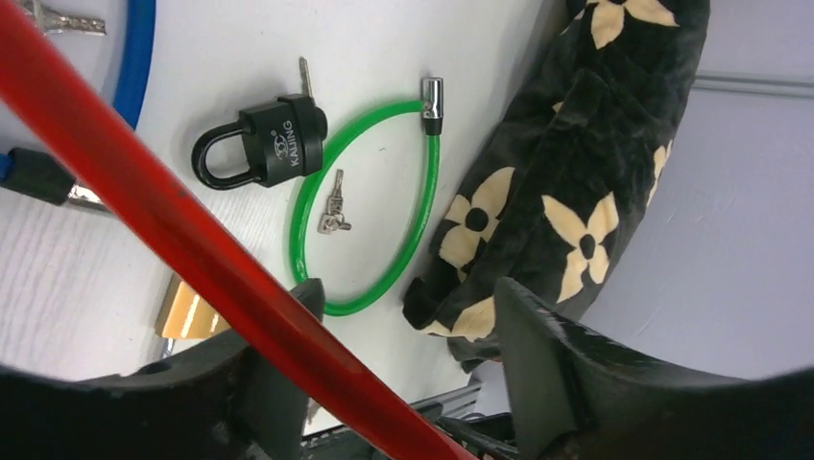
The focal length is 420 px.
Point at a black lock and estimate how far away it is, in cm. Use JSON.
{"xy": [280, 128], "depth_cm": 27.4}
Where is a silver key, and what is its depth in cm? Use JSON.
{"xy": [55, 23], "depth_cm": 18.8}
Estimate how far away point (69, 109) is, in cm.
7.0
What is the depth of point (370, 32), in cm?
34.8
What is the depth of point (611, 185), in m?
0.515
